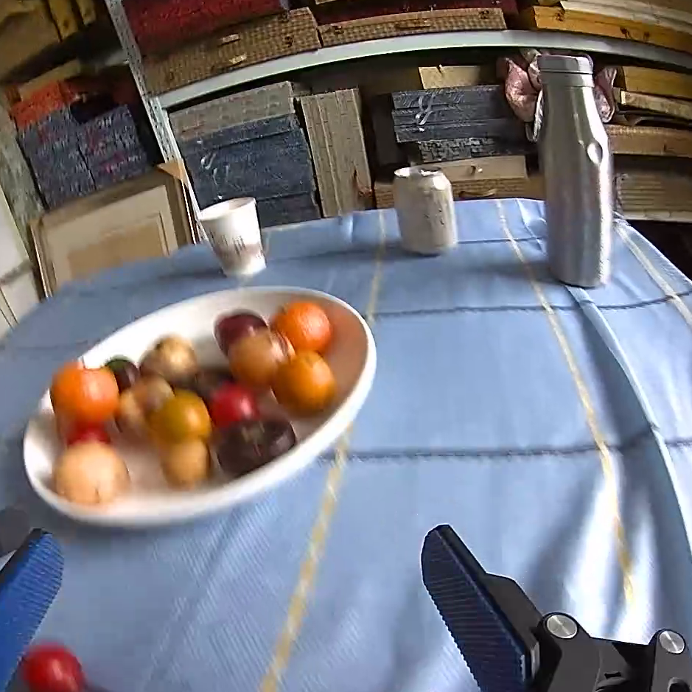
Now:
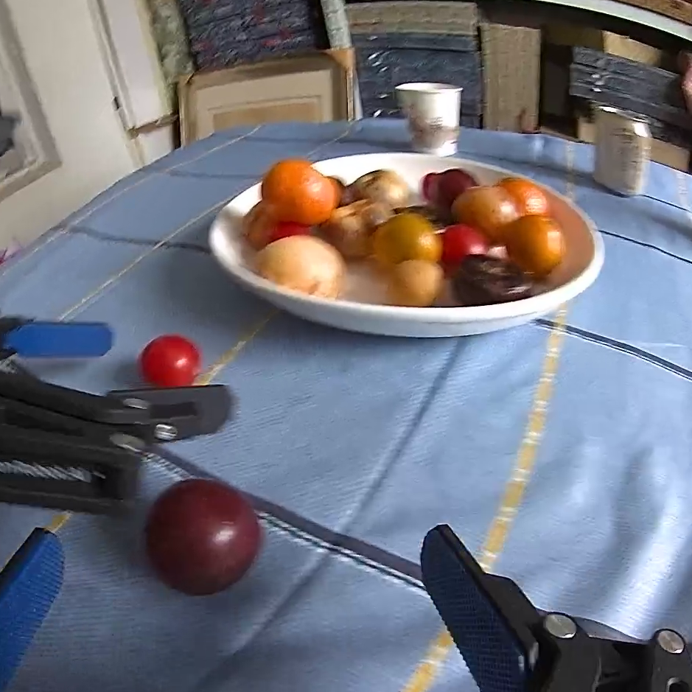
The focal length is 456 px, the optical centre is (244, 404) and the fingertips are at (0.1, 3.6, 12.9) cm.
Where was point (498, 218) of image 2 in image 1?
[267, 366]
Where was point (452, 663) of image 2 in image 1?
out of view
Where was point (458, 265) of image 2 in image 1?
[222, 436]
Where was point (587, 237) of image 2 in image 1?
[364, 348]
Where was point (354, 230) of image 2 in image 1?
[135, 417]
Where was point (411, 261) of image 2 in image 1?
[176, 446]
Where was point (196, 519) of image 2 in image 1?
out of view
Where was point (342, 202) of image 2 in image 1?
[125, 386]
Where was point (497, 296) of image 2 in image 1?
[256, 461]
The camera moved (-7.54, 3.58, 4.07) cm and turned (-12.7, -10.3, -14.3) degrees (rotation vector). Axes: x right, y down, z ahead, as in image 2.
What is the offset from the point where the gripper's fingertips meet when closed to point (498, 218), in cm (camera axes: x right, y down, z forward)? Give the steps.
Same point in image 1: (267, 366)
Lens distortion: too large to triangulate
Estimated depth ≈ 22.6 cm
Right of the camera ≈ 15.3 cm
Down from the camera ≈ -11.2 cm
Offset = (right, down, depth) - fingertips = (15.3, -11.2, 22.6) - (0.1, 3.6, 12.9) = (15.2, -14.8, 9.7) cm
Between the fingers? no
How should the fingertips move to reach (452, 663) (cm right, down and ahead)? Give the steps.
Same point in image 1: out of view, so can't triangulate
Estimated depth ≈ 11.4 cm
Right of the camera ≈ 6.5 cm
Down from the camera ≈ 8.1 cm
Offset = (right, down, depth) - fingertips = (6.5, 8.1, 11.4) - (0.1, 3.6, 12.9) = (6.4, 4.5, -1.5) cm
Between the fingers? no
